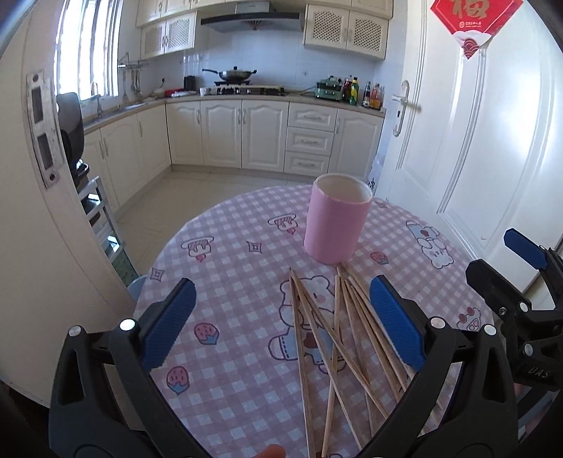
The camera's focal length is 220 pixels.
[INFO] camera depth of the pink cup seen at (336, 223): 0.264m
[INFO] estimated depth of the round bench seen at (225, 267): 0.288m
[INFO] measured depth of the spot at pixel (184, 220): 1.446m
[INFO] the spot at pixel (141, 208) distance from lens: 1.507m
